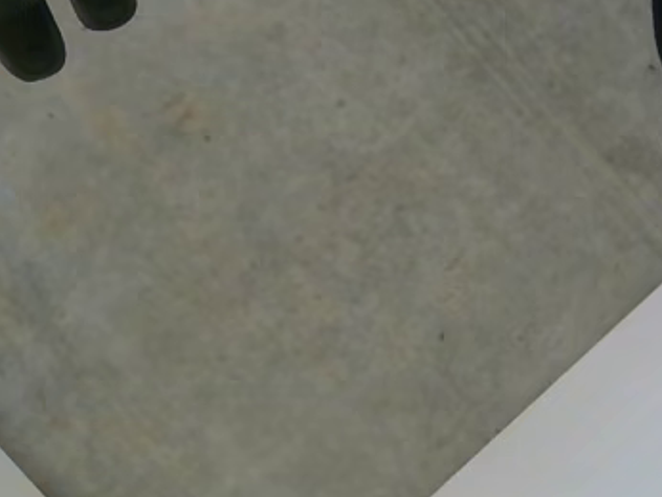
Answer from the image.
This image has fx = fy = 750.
- What's the depth of pixel <410, 117> in this frame? Use a full sentence.
- Seen from the camera, pixel <410, 117> lies at a depth of 67.8 centimetres.
- What's the depth of pixel <245, 475> in this frame? Use a full sentence.
- Seen from the camera, pixel <245, 475> lies at a depth of 68.0 centimetres.
- What's the depth of pixel <60, 117> in this frame? Use a full sentence.
- Seen from the camera, pixel <60, 117> lies at a depth of 66.5 centimetres.
